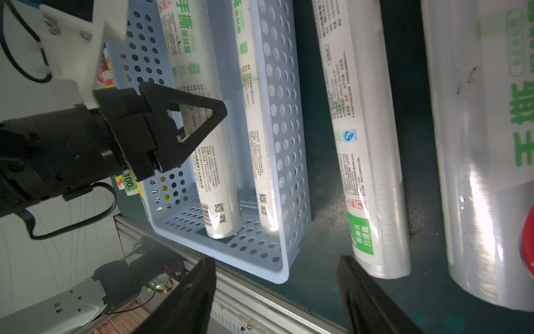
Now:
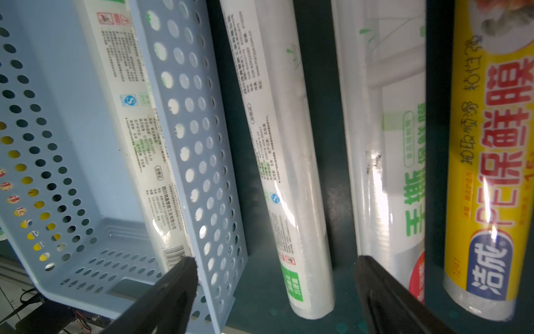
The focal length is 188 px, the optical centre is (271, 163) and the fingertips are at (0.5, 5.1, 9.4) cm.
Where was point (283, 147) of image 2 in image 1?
[358, 81]
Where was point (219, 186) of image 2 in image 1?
[292, 135]
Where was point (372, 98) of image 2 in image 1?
[462, 2]
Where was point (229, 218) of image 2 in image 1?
[298, 170]
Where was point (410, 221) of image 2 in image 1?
[521, 146]
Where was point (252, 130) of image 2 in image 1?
[327, 72]
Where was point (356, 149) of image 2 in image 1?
[443, 70]
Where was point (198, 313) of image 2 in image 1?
[266, 257]
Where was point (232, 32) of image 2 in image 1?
out of view
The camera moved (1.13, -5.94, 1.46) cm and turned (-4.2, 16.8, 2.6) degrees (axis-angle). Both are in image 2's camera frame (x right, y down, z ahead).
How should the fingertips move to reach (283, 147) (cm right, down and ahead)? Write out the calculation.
Match in image 1: (358, 81)
Lens distortion: small
With the camera's turn undone = (358, 81) rotated by (4.2, -16.8, -2.6) degrees = (296, 69)
Disparity in y = 69 - 147 = -78 px
Pixels from centre = 69 - 163 = -94 px
Depth = (focal length * move down - pixels from centre * move ahead) / disparity = (188 * (-5.94) - (-94) * 1.46) / (-78) = (-1116.72 - (-137.24)) / (-78) = -979.48 / (-78) = 12.6 cm
Right of the camera = (x - centre x) * depth / focal length = (283 - 271) * 12.6 / 188 = 0.8 cm
Down from the camera = (y - centre y) * depth / focal length = (147 - 163) * 12.6 / 188 = -1.1 cm
Offset = (right, down, depth) - fingertips = (0.8, -1.1, 12.6) - (0.5, 5.1, 9.4) = (0.3, -6.2, 3.2) cm
Between the fingers? no
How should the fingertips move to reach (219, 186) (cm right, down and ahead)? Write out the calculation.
Match in image 1: (292, 135)
Lens distortion: small
With the camera's turn undone = (292, 135) rotated by (4.2, -16.8, -2.6) degrees = (235, 121)
Disparity in y = 121 - 186 = -65 px
Pixels from centre = 121 - 163 = -42 px
Depth = (focal length * move down - pixels from centre * move ahead) / disparity = (188 * (-5.94) - (-42) * 1.46) / (-65) = (-1116.72 - (-61.32)) / (-65) = -1055.4 / (-65) = 16.2 cm
Right of the camera = (x - centre x) * depth / focal length = (219 - 271) * 16.2 / 188 = -4.5 cm
Down from the camera = (y - centre y) * depth / focal length = (186 - 163) * 16.2 / 188 = 2.0 cm
Offset = (right, down, depth) - fingertips = (-4.5, 2.0, 16.2) - (0.5, 5.1, 9.4) = (-5.0, -3.1, 6.8) cm
Between the fingers? no
